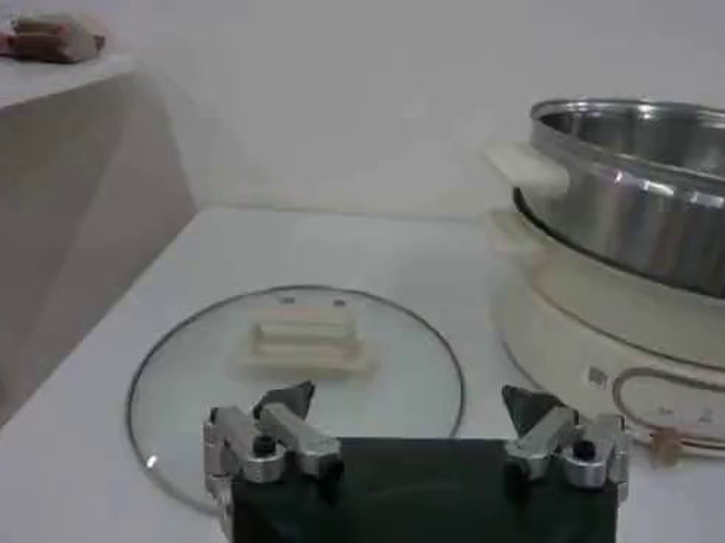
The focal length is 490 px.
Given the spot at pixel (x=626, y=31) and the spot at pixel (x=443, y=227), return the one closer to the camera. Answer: The spot at pixel (x=626, y=31)
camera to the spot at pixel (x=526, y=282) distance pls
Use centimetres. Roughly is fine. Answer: 42 centimetres
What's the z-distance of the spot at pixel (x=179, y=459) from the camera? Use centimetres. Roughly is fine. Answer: 36 centimetres
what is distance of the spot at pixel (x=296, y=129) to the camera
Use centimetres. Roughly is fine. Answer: 69 centimetres
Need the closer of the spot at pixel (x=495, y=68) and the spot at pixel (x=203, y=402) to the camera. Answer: The spot at pixel (x=203, y=402)
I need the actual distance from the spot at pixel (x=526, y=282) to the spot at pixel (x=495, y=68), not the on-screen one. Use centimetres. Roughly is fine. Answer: 34 centimetres
